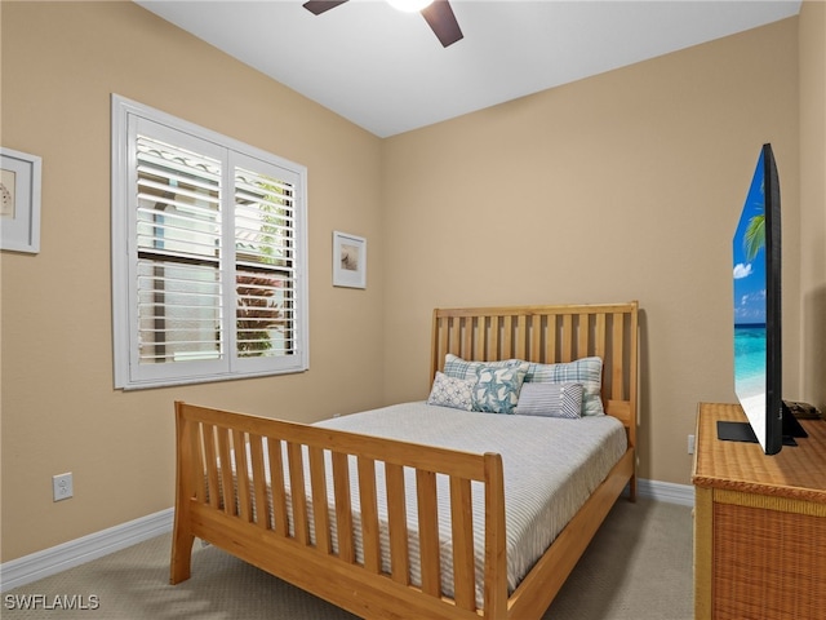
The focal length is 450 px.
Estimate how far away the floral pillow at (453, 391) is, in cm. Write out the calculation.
Edge pixels: (429, 392), (474, 400)
True span ≈ 30.2 cm
Span in pixels = √((474 - 429)² + (400 - 392)²) = 46 px
Depth = focal length × true span / span in pixels = 450 × 30.2 / 46 = 295.4 cm
